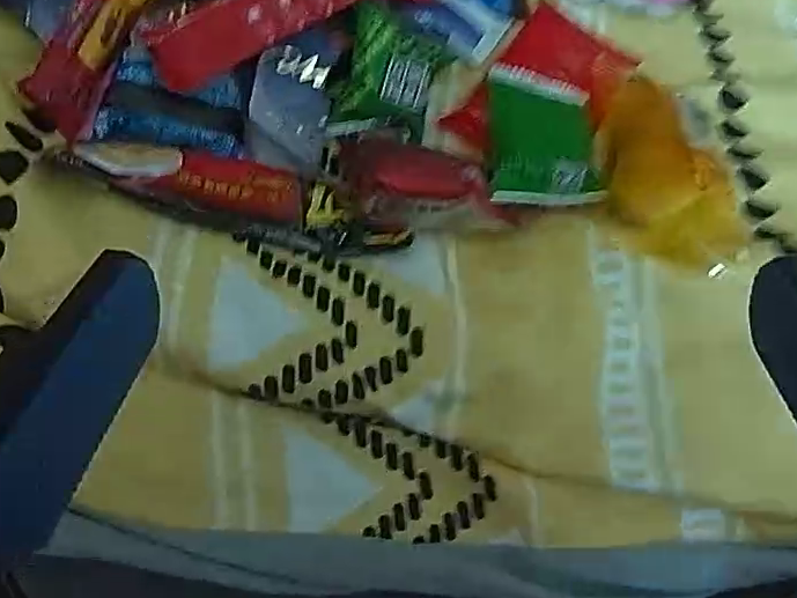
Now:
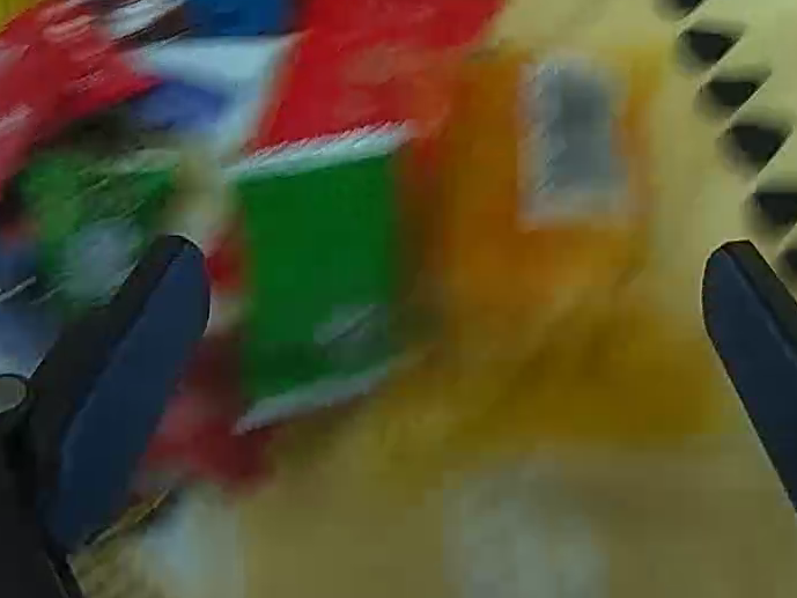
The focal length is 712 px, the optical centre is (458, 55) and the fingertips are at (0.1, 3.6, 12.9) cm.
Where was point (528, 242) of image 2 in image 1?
[691, 153]
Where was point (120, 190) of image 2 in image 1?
[421, 48]
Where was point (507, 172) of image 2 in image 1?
[670, 126]
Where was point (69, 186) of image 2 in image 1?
[388, 30]
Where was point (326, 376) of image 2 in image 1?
[547, 192]
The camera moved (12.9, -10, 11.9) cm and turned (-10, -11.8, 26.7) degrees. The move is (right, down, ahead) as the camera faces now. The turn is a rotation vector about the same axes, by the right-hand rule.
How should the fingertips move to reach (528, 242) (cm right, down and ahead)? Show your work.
Match in image 1: (691, 153)
Lens distortion: small
With the camera's turn undone = (691, 153) rotated by (10, 11.8, -26.7) degrees = (856, -127)
Disparity in y = -127 - 242 = -369 px
Pixels from centre = -127 - 55 = -182 px
Depth = (focal length * move down - pixels from centre * move ahead) / disparity = (712 * (-10) - (-182) * 11.9) / (-369) = (-7120 - (-2165.8)) / (-369) = -4954.2 / (-369) = 13.4 cm
Right of the camera = (x - centre x) * depth / focal length = (528 - 458) * 13.4 / 712 = 1.3 cm
Down from the camera = (y - centre y) * depth / focal length = (242 - 55) * 13.4 / 712 = 3.5 cm
Offset = (right, down, depth) - fingertips = (1.3, 3.5, 13.4) - (0.1, 3.6, 12.9) = (1.2, -0.1, 0.5) cm
Would the fingertips close on that exact spot? yes
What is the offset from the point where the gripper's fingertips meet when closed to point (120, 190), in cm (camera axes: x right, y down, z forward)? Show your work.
Match in image 1: (421, 48)
Lens distortion: too large to triangulate
Depth by eye: about 18.4 cm
Right of the camera: about -9.6 cm
Down from the camera: about 3.8 cm
Offset = (right, down, depth) - fingertips = (-9.6, 3.8, 18.4) - (0.1, 3.6, 12.9) = (-9.7, 0.2, 5.5) cm
Would the fingertips close on that exact spot? no
